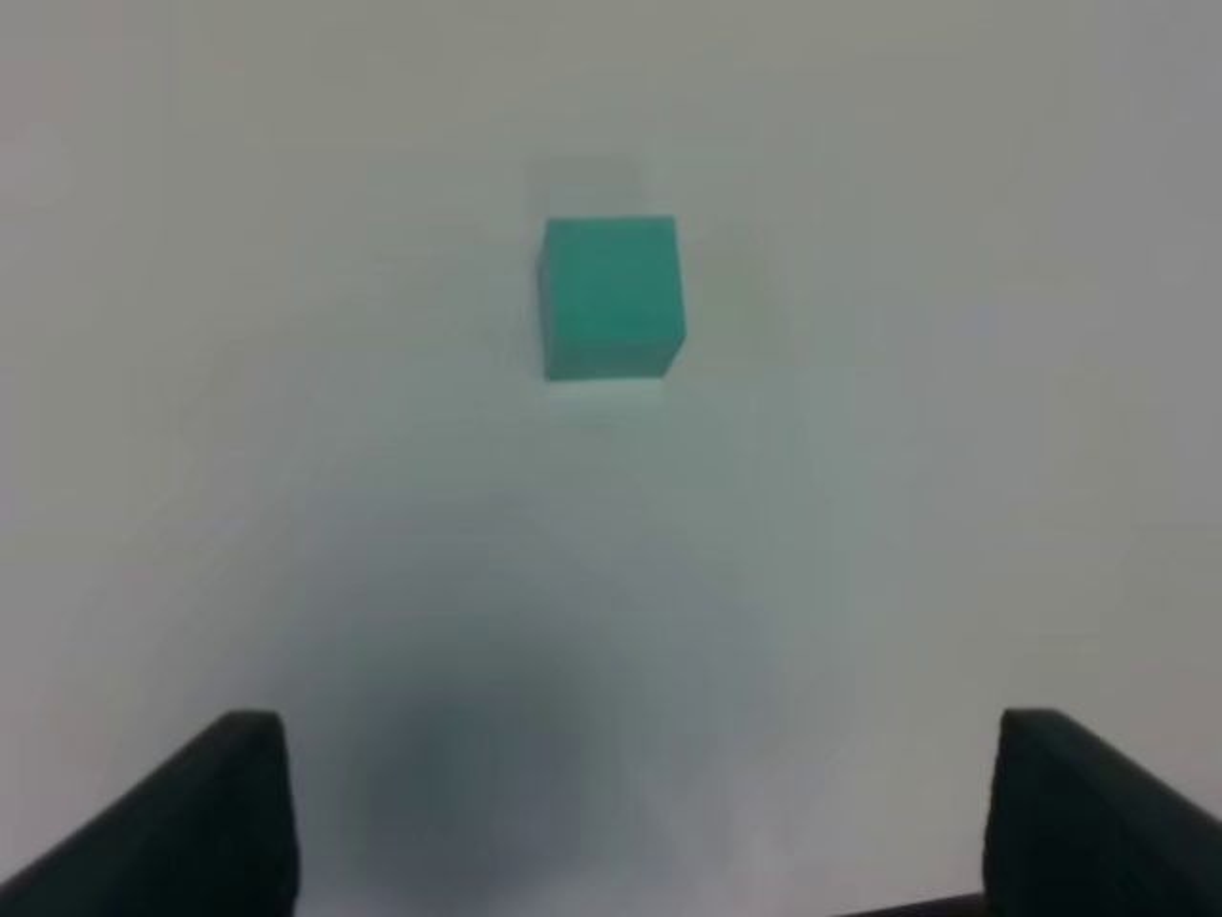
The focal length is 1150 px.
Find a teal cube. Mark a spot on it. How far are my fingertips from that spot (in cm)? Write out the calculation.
Where the fingertips would meet: at (653, 748), depth ~ 12.4 cm
Teal cube: at (611, 297), depth ~ 33.7 cm
Forward = object depth - fingertip depth = 33.7 - 12.4 = 21.3 cm
Right of the fingertips ~ -0.6 cm
Down from the fingertips ~ -7.9 cm
Straight-line distance = sqrt(forward**2 + right**2 + down**2) = sqrt(21.3**2 + (-0.6)**2 + (-7.9)**2) = 22.7 cm
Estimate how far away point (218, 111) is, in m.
0.373
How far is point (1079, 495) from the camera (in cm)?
38.3
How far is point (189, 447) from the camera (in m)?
0.342
